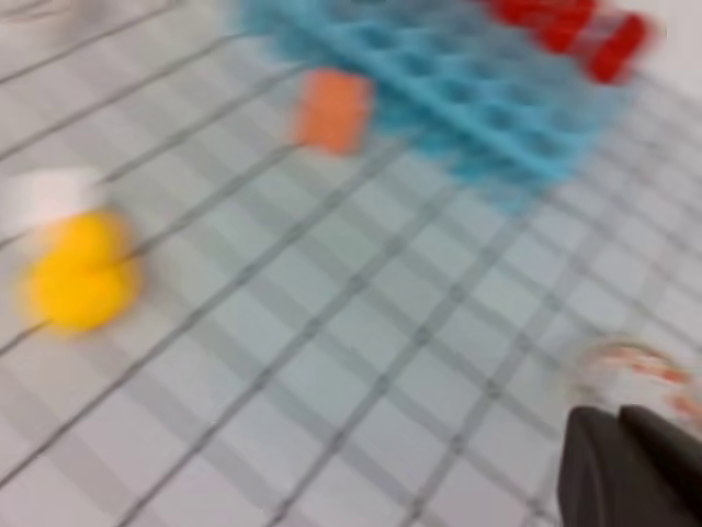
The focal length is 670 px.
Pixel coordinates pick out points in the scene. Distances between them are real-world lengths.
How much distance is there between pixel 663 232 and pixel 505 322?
5.49 inches

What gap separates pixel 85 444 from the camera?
268 mm

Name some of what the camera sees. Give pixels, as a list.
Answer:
- stand [472, 99]

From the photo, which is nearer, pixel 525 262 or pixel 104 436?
pixel 104 436

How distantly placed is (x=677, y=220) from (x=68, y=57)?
37.2 centimetres

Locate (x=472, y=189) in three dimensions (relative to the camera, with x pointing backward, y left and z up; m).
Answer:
(-0.391, -0.078, 0.055)

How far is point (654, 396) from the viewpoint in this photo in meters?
0.35

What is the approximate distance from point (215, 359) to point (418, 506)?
0.357 feet

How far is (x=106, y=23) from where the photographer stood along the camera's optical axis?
387 mm

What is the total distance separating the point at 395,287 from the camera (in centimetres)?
34.3

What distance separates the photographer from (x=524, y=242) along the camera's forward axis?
381mm

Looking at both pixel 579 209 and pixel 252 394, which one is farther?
pixel 579 209

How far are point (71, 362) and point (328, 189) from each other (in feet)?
0.52

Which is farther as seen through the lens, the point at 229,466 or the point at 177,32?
the point at 177,32

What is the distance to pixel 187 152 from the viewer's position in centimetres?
35.0

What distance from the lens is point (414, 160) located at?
0.39m

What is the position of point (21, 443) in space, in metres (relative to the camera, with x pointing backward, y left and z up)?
(-0.261, 0.123, -0.062)

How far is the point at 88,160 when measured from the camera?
33.1 cm
